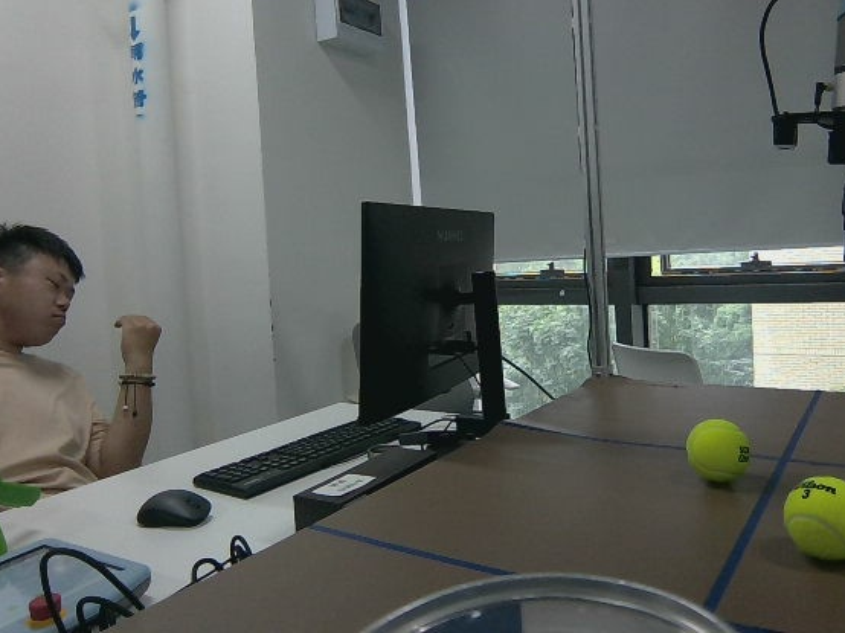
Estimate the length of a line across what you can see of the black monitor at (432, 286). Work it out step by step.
True size ≈ 31.2 cm
Edge pixels: (432, 208), (432, 397)
Size in the image = 397 − 208 = 189 px
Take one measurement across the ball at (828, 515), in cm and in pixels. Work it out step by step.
True size ≈ 6.6 cm
Edge pixels: (828, 476), (828, 559)
Size in the image = 559 − 476 = 83 px
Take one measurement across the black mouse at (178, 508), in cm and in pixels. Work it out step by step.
True size ≈ 9.7 cm
Edge pixels: (141, 508), (209, 508)
Size in the image = 209 − 141 = 68 px
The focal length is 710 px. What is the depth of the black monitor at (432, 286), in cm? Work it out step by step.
Depth = focal length × true size ÷ size in the image = 710 × 31.2 ÷ 189 = 117.2 cm
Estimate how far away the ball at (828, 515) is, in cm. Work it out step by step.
Depth = focal length × true size ÷ size in the image = 710 × 6.6 ÷ 83 = 56.5 cm
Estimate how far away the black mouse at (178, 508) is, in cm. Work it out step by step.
Depth = focal length × true size ÷ size in the image = 710 × 9.7 ÷ 68 = 101.3 cm
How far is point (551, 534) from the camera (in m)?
0.678
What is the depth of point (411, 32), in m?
2.994
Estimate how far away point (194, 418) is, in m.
2.454
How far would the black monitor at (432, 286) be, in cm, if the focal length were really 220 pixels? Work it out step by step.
Depth = focal length × true size ÷ size in the image = 220 × 31.2 ÷ 189 = 36.3 cm
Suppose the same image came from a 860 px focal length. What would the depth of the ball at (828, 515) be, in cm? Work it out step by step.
Depth = focal length × true size ÷ size in the image = 860 × 6.6 ÷ 83 = 68.4 cm
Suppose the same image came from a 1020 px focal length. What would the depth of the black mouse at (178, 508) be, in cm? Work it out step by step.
Depth = focal length × true size ÷ size in the image = 1020 × 9.7 ÷ 68 = 145.5 cm
